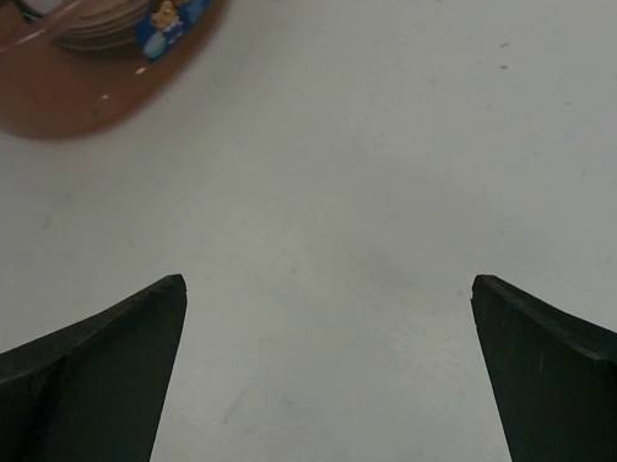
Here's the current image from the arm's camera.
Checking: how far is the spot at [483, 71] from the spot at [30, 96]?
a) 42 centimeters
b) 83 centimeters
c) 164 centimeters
a
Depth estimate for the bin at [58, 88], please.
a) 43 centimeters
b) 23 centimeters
a
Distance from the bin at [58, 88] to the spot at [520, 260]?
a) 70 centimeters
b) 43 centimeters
b
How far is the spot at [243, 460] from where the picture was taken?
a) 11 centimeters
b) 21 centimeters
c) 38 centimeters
c
